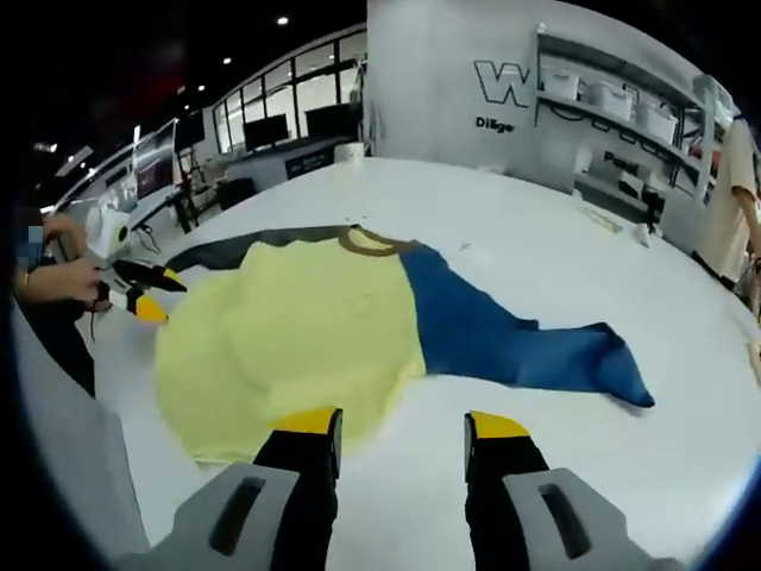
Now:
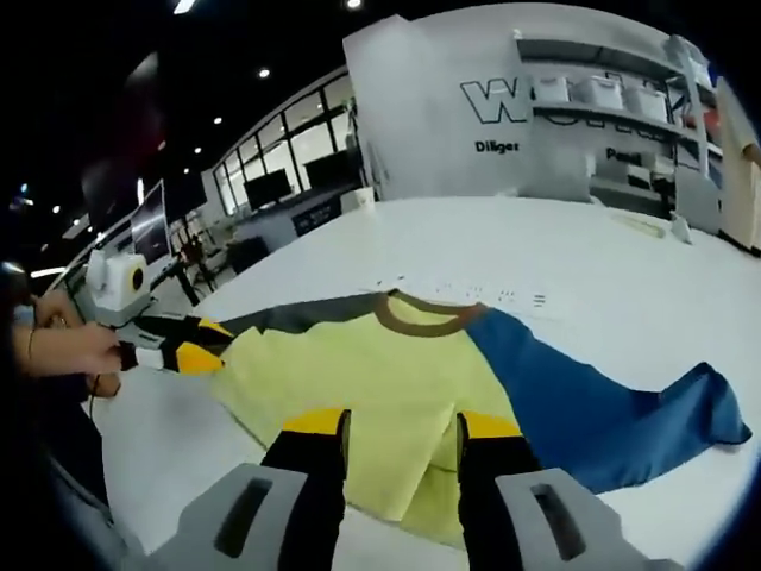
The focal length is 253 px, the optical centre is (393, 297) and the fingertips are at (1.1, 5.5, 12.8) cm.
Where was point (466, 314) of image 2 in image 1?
[402, 245]
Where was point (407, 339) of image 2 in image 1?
[355, 256]
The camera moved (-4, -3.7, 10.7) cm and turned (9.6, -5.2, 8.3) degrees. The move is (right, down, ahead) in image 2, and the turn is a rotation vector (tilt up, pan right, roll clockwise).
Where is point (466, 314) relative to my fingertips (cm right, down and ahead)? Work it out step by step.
Match in image 1: (402, 245)
Lens distortion: small
Corrected for the turn = (402, 245) rotated by (-9.6, 5.2, -8.3) degrees = (420, 285)
Parallax in x = 420 − 466 = -46 px
Pixels from centre = 420 − 393 = 27 px
Depth = (focal length × move right − pixels from centre × move ahead) / parallax = (253 × (-4) − 27 × 10.7) / (-46) = (-1012 − 288.9) / (-46) = -1300.9 / (-46) = 28.3 cm
Right of the camera ≈ 8.5 cm
Down from the camera ≈ 1.9 cm
Offset = (right, down, depth) − fingertips = (8.5, 1.9, 28.3) − (1.1, 5.5, 12.8) = (7.4, -3.6, 15.5) cm
Would closing now pinch that exact spot? no
